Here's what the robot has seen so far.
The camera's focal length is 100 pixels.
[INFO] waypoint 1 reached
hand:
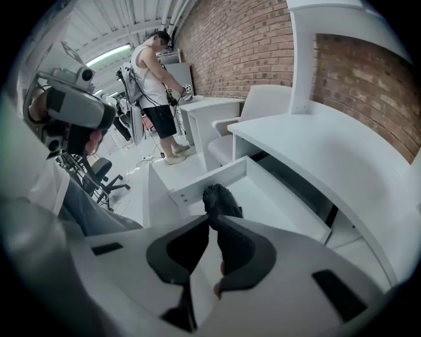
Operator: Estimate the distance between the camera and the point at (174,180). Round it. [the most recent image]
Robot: ~119 cm
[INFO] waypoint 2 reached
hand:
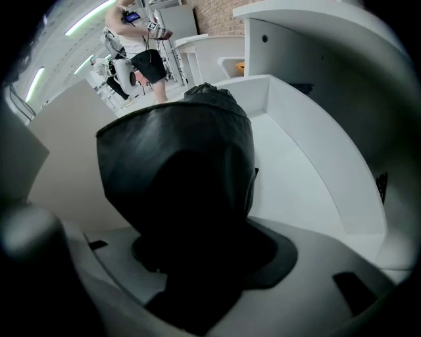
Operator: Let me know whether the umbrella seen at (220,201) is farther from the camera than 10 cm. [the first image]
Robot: yes
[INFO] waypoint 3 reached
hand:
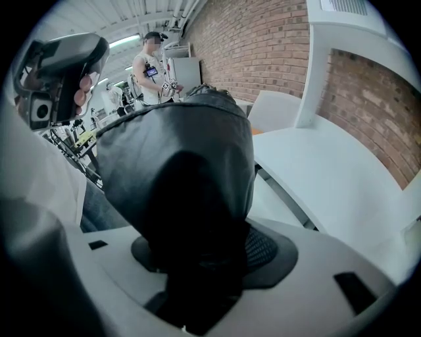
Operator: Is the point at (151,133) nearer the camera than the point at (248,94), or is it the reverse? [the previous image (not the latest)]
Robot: the point at (151,133)
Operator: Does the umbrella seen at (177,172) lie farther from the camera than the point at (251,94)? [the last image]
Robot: no
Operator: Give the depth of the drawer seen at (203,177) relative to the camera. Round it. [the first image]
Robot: ~31 cm
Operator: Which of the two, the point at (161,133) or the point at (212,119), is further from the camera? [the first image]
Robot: the point at (161,133)
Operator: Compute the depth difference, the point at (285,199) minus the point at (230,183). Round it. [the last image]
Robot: ~20 cm
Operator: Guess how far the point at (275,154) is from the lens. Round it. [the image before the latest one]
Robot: ~15 cm
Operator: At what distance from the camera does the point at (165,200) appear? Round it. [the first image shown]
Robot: ~24 cm
